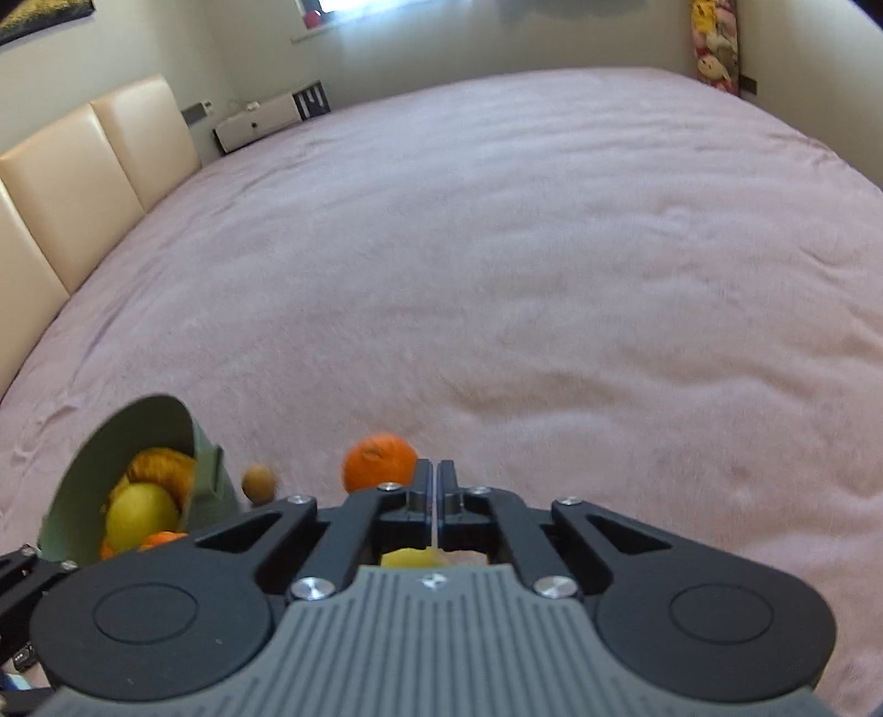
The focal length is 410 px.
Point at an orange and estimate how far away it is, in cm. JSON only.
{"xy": [378, 459], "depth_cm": 23.1}
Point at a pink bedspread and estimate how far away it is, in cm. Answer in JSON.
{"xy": [614, 287], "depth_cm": 32.2}
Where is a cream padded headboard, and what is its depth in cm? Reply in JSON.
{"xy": [145, 128], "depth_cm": 107.7}
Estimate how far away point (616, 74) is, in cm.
97.2
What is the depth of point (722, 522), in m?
0.180
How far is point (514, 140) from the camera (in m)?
0.625
